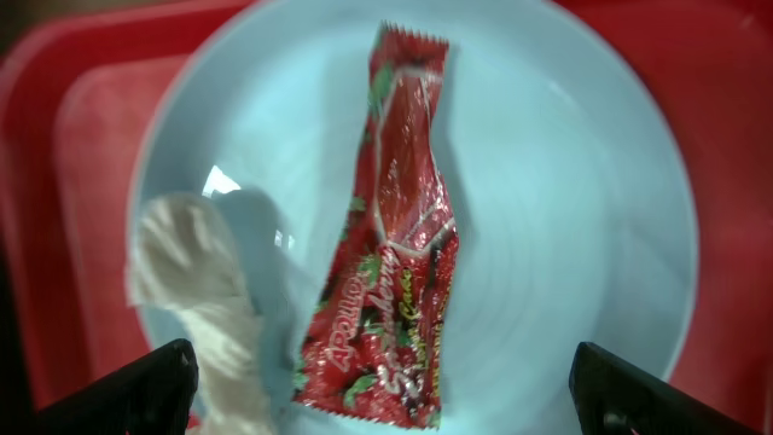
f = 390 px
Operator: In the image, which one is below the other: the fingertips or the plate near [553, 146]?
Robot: the fingertips
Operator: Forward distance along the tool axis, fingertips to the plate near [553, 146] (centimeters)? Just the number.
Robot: 5.2
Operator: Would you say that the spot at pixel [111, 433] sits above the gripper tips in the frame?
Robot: no
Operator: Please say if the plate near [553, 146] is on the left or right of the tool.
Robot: right
